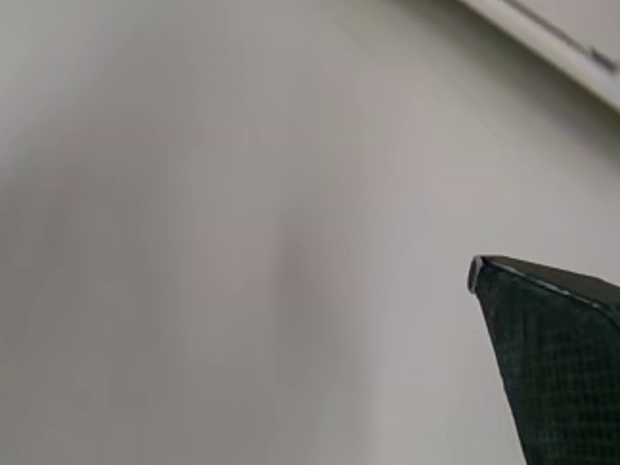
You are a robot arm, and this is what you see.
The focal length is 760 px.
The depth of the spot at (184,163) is 8.7 in.
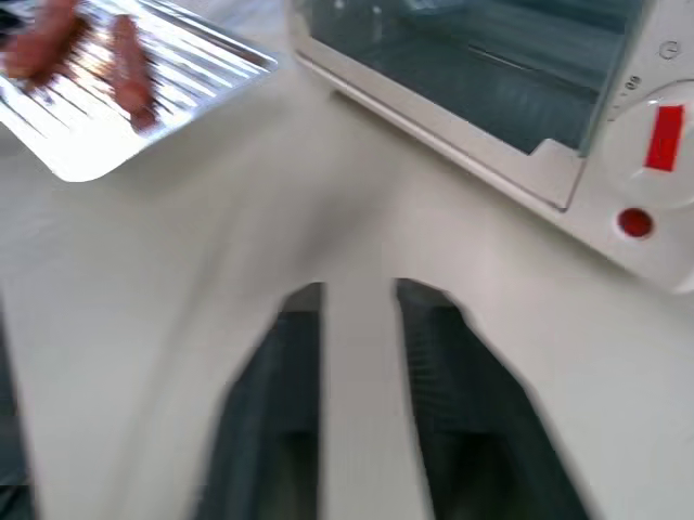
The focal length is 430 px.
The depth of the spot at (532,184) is 8.6 in.
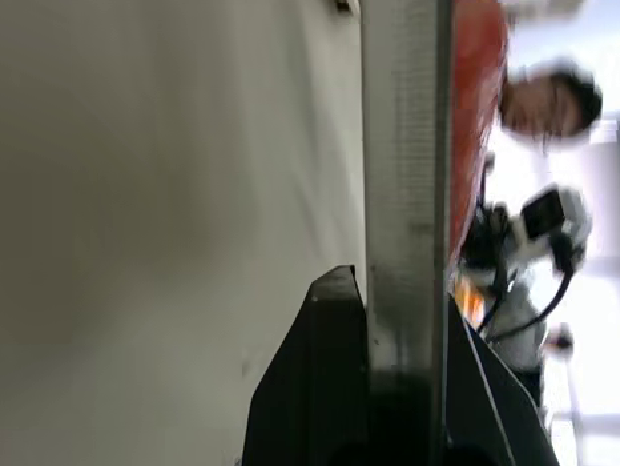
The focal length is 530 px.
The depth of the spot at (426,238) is 2.2 in.
